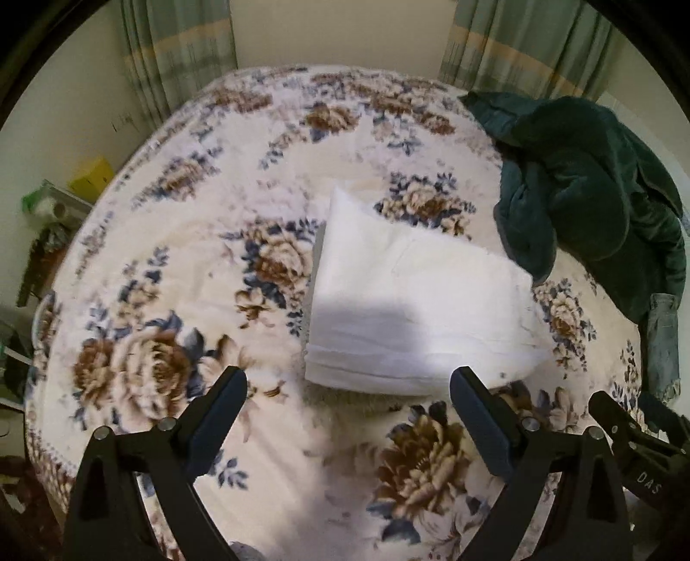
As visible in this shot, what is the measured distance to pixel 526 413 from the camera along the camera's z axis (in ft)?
1.05

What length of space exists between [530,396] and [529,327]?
0.14 m

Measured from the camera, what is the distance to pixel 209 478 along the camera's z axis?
0.25m

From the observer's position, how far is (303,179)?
1.574ft

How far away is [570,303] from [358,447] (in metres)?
0.51

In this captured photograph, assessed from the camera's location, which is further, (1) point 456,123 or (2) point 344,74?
(2) point 344,74

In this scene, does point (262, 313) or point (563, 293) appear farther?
point (563, 293)

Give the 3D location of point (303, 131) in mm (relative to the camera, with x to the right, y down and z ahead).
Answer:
(-107, -394, 561)

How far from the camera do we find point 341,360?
0.26 meters

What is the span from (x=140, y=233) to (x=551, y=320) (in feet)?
2.74

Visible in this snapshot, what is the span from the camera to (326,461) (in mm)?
281

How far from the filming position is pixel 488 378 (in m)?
0.25

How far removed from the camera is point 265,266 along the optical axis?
38.8 cm

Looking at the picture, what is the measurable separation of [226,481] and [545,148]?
86.6cm

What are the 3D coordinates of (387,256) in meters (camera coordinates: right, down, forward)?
(0.049, -0.041, 0.311)

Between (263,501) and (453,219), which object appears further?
(453,219)

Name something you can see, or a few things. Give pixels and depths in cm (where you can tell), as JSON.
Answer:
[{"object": "flowered bedspread", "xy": [181, 268], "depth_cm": 37.5}, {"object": "yellow box", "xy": [93, 175]}]

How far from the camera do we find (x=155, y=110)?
1059 millimetres
